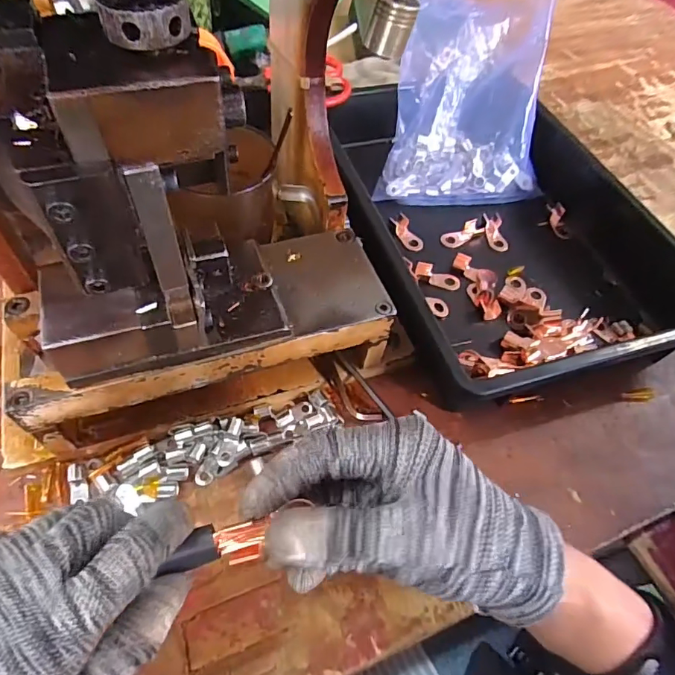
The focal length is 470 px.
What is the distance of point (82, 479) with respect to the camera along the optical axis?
0.312 m

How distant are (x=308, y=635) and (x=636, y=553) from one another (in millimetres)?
280

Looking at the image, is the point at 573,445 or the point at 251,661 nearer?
the point at 251,661

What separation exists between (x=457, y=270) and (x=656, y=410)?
197mm

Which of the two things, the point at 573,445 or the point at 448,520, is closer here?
the point at 448,520

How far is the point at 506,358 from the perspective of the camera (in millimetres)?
397

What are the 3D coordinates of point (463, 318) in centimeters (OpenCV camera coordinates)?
(10.9, -1.6, 42.2)

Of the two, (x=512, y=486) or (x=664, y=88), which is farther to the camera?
(x=664, y=88)

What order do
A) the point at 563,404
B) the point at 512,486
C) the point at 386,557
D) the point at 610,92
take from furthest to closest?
1. the point at 610,92
2. the point at 563,404
3. the point at 512,486
4. the point at 386,557

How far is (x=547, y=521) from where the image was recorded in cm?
20.2

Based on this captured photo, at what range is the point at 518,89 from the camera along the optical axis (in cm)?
48.7

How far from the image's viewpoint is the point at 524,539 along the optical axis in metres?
0.192

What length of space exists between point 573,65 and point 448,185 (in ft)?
1.341

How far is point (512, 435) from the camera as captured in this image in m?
0.366

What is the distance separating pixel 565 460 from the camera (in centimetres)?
35.9

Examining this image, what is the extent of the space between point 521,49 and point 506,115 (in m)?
0.058

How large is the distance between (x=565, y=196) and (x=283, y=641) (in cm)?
47.9

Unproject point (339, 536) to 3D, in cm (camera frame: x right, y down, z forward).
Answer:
(0.0, 7.8, 18.3)

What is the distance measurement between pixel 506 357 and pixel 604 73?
556 millimetres

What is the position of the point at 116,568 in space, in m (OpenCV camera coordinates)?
(-0.076, 0.079, 0.156)

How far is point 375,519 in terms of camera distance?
0.187 m

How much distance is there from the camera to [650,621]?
7.89 inches

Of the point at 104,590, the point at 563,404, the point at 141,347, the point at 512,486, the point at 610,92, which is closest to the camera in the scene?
the point at 104,590
